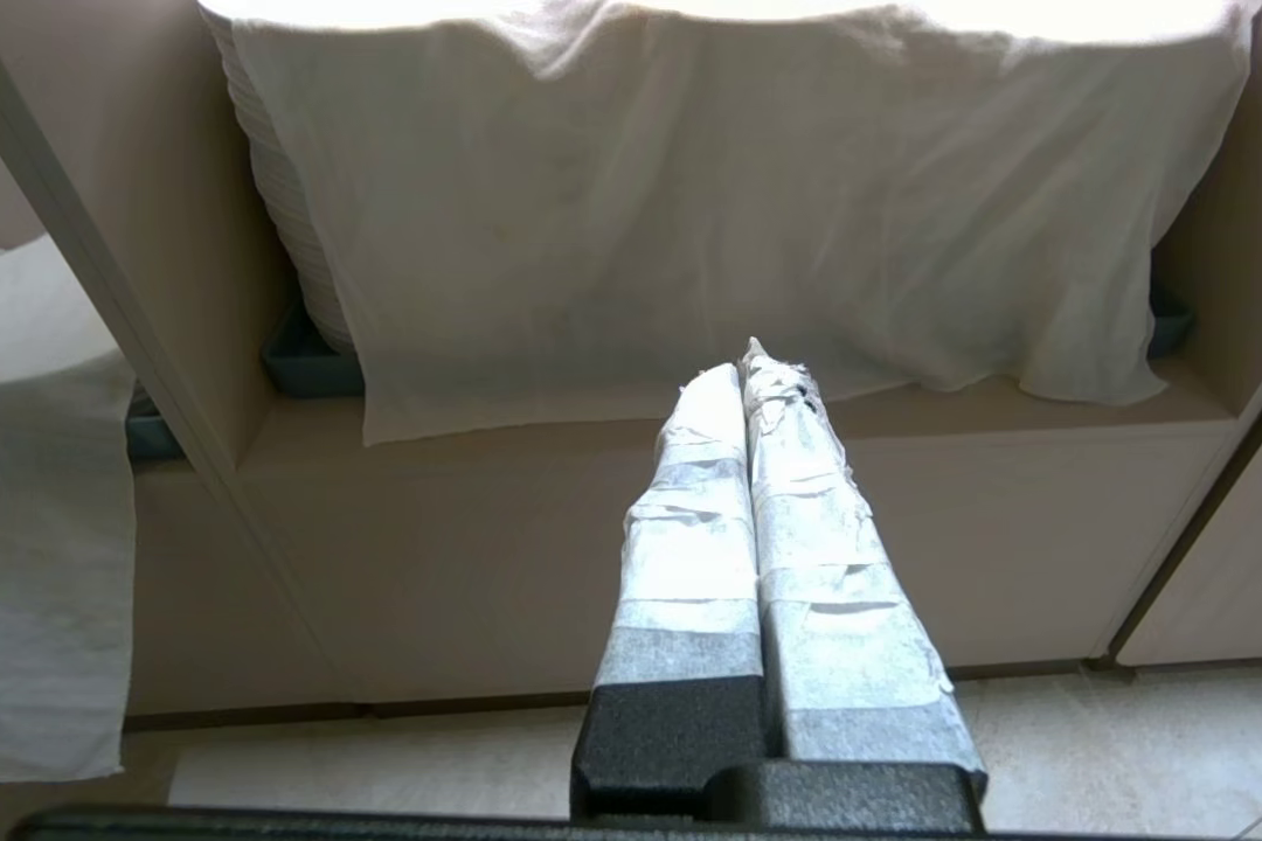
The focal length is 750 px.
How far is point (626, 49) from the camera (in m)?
0.505
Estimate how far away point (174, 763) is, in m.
0.825
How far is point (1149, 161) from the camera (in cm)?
55.1
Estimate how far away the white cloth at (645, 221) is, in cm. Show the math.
Physical size ~ 66.5 cm
Endpoints: (313, 221), (1169, 221)
Size in the image = 1169 - 313 = 856 px
Distance = focal length * physical size / size in the image = 750 * 66.5 / 856 = 58.3 cm
